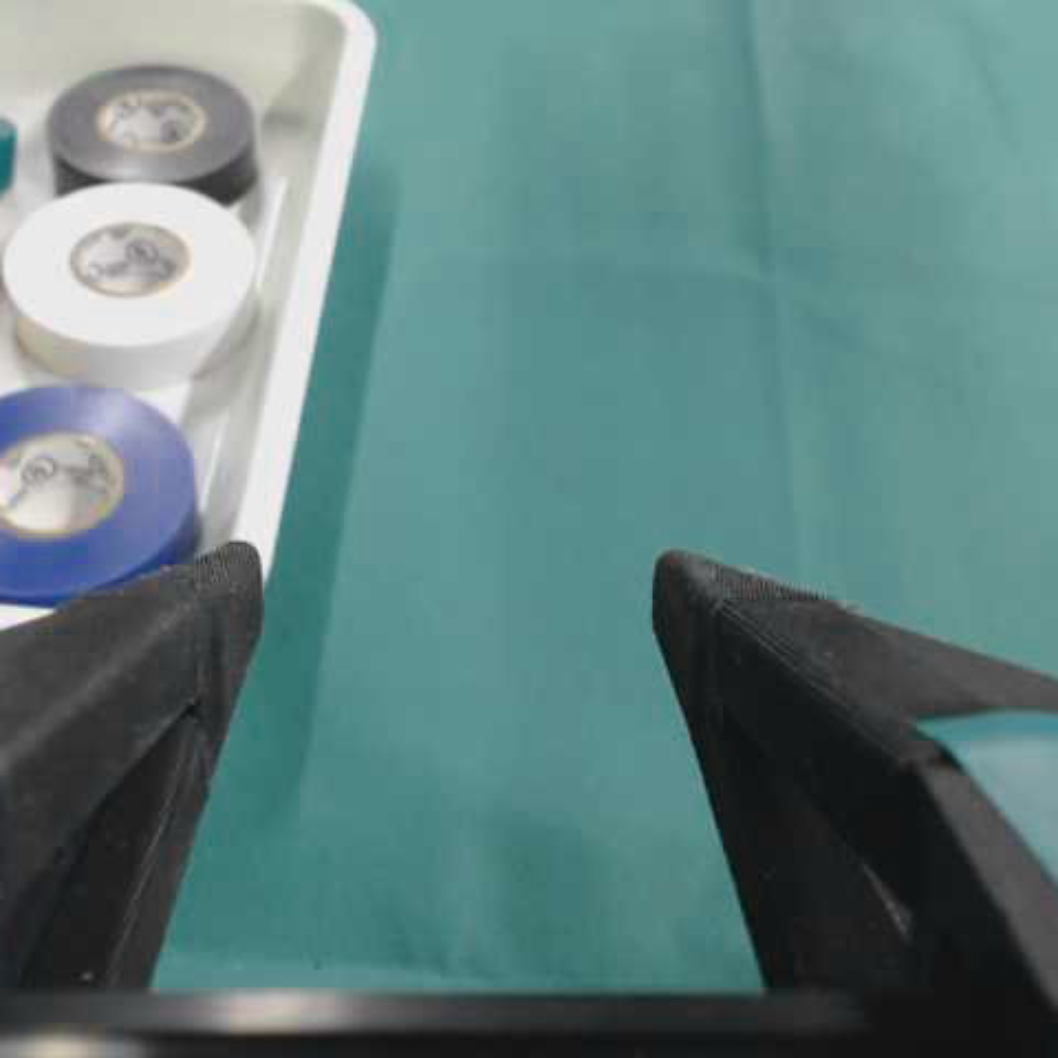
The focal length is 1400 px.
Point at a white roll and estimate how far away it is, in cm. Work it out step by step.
Location: (128, 276)
Edges: (7, 286), (252, 286)
Span in pixels = 252 - 7 = 245 px
Physical span ≈ 7.3 cm
Depth = focal length * physical span / span in pixels = 1400 * 7.3 / 245 = 41.7 cm
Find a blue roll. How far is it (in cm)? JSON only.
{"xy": [56, 494], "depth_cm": 38.0}
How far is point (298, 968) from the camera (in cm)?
31.5
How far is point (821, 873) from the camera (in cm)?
12.7
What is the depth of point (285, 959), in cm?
31.6
